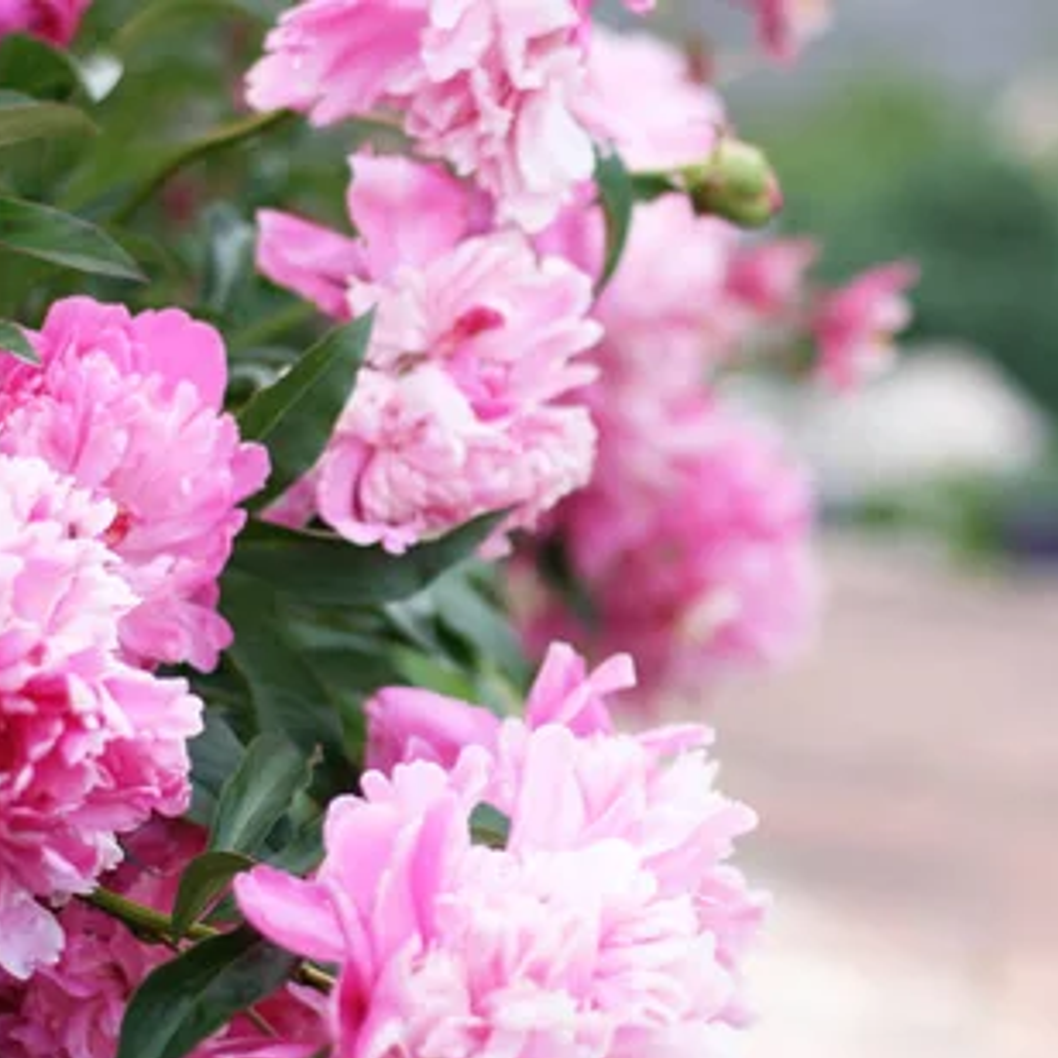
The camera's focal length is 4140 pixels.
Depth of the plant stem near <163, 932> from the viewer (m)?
1.21 m
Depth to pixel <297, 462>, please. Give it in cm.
128 cm
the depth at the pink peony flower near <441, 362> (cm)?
131 cm
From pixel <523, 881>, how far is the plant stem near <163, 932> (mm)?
118 mm
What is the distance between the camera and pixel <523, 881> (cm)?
117 cm
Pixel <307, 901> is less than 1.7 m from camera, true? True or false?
true
